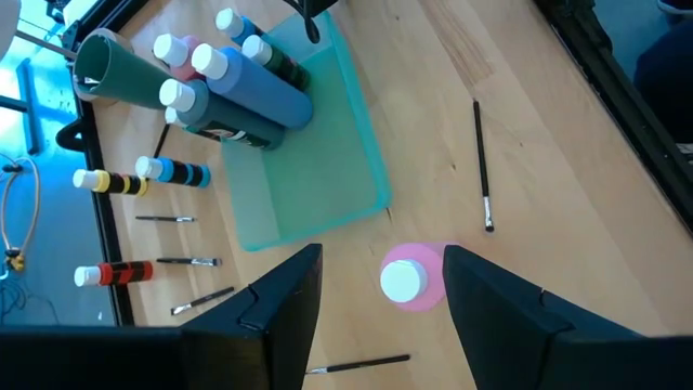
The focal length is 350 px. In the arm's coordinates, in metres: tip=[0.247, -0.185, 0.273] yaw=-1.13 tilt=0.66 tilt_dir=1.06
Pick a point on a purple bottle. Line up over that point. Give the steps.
Purple bottle: at (242, 81)
Going straight down, the gripper lands at: (472, 260)
Error right in the image ≈ -0.199 m
Error up in the image ≈ 0.179 m
Image right, in the arm's axes = (cos(yaw), sin(yaw)) = (cos(-1.13), sin(-1.13)) = (0.427, -0.904)
Image up, in the arm's axes = (-sin(yaw), cos(yaw)) = (0.904, 0.427)
Move = error right · image right + error up · image up = -0.199 · (0.427, -0.904) + 0.179 · (0.904, 0.427) = (0.077, 0.256) m
Target = tip + move = (0.247, -0.185) + (0.077, 0.256) = (0.324, 0.071) m
Length of the move = √(0.077² + 0.256²) = 0.267 m
Already lined up (within 0.02 m)? 0.267 ≥ 0.02, so no
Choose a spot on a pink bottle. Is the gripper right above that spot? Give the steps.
Pink bottle: at (174, 49)
Going straight down, the gripper lands at: (472, 260)
Error right in the image ≈ -0.263 m
Error up in the image ≈ 0.214 m
Image right, in the arm's axes = (cos(yaw), sin(yaw)) = (cos(-1.13), sin(-1.13)) = (0.427, -0.904)
Image up, in the arm's axes = (-sin(yaw), cos(yaw)) = (0.904, 0.427)
Move = error right · image right + error up · image up = -0.263 · (0.427, -0.904) + 0.214 · (0.904, 0.427) = (0.081, 0.329) m
Target = tip + move = (0.247, -0.185) + (0.081, 0.329) = (0.328, 0.144) m
Length of the move = √(0.081² + 0.329²) = 0.339 m
Lined up (within 0.02 m)? 0.339 ≥ 0.02, so no
